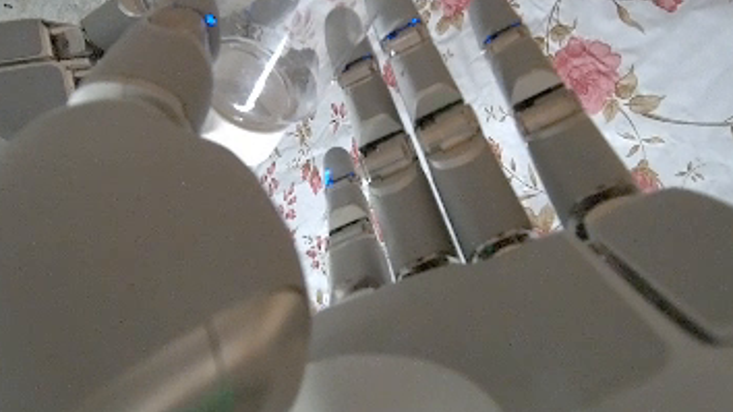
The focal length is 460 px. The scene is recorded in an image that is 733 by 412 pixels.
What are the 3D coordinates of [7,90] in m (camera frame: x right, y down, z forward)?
(-0.160, -0.048, 0.197)

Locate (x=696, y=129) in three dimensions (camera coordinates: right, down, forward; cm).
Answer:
(30.2, -6.6, 42.4)

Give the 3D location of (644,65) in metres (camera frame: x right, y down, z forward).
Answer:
(0.270, -0.127, 0.443)

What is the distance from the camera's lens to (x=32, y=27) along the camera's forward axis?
0.203 m

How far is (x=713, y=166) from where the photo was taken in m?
0.421

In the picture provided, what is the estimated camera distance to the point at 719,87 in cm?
41.0

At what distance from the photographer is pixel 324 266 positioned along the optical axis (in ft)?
2.520

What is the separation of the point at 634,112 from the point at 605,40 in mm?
74

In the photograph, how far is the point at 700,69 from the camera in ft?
1.365

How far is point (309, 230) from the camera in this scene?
30.95 inches

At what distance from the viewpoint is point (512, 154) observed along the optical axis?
541mm

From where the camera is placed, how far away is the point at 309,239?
2.583 feet

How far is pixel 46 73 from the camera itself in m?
0.201
